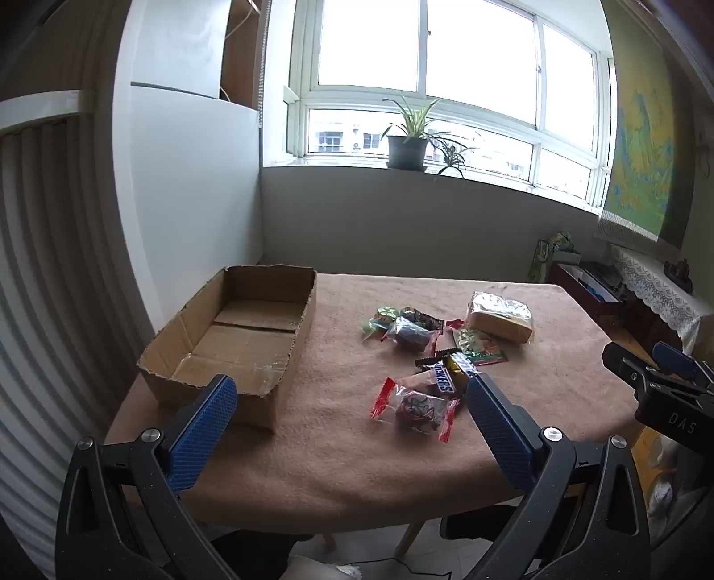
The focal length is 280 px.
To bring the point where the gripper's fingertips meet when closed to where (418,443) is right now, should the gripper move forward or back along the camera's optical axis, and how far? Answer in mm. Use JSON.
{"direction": "forward", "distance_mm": 108}

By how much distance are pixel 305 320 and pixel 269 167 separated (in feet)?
2.297

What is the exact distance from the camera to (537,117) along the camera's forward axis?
127.0 centimetres

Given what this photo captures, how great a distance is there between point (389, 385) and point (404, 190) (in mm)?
746

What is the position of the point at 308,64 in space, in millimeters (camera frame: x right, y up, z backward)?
(-251, 1331, -1143)

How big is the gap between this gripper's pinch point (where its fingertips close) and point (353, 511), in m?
0.161

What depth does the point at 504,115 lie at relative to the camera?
4.276 feet

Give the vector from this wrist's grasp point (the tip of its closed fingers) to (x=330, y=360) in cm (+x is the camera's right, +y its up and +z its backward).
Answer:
(-2.7, -4.6, -20.9)

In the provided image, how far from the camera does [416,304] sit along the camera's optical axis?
469 millimetres

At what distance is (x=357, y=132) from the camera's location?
1418mm

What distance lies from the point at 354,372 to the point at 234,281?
0.261 m

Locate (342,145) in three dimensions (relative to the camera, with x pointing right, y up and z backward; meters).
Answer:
(-0.058, 0.901, -1.458)

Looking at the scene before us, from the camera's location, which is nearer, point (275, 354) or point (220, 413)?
point (220, 413)

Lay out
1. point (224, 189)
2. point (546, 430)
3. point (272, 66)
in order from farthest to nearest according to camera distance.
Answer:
point (272, 66), point (224, 189), point (546, 430)

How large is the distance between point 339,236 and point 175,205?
620mm

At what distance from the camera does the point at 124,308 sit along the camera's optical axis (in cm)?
30.7

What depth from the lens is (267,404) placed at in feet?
0.709

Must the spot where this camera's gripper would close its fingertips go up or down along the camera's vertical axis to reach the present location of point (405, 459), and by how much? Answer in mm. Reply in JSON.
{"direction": "down", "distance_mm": 120}

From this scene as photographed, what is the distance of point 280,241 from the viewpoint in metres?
0.944

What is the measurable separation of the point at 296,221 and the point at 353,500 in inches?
34.00

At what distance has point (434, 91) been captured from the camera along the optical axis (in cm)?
127.0

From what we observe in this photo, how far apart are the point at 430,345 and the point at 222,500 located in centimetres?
31.2

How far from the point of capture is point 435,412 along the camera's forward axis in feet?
0.810

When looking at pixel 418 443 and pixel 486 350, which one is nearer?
pixel 418 443

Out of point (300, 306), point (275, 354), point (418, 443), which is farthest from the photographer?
point (300, 306)

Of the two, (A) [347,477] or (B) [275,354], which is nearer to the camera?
(A) [347,477]

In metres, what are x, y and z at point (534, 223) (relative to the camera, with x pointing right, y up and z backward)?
(0.743, 0.299, -0.912)
